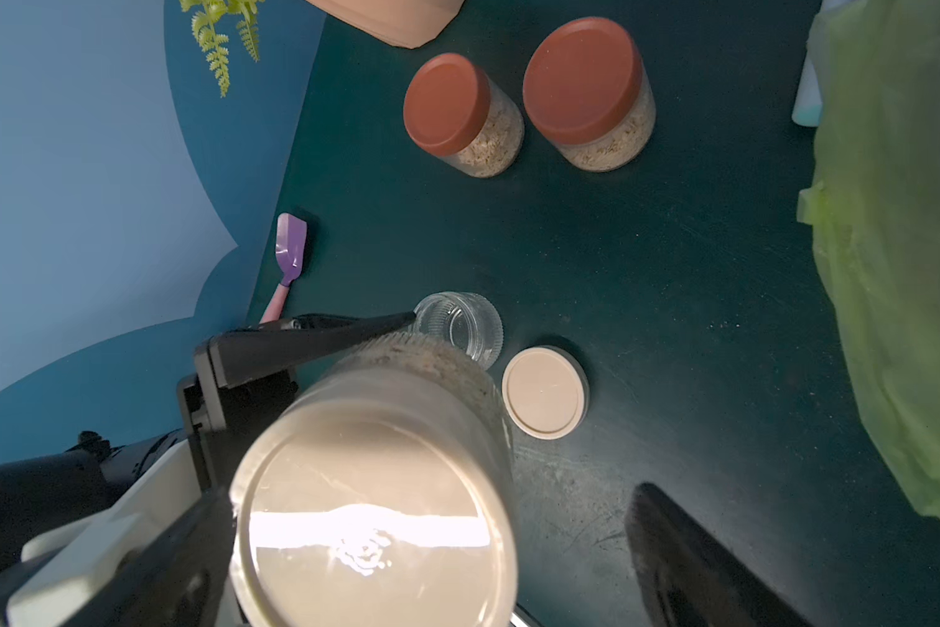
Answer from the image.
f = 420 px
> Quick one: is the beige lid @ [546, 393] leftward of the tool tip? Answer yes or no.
No
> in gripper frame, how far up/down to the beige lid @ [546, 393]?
It's 18.1 centimeters down.
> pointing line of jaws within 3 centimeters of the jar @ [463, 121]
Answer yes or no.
No
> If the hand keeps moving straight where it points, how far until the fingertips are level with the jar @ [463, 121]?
Looks like 31.0 centimeters.
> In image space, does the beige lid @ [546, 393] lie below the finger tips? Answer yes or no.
No.
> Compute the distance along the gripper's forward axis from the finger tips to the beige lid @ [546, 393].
24.4 centimeters ahead.
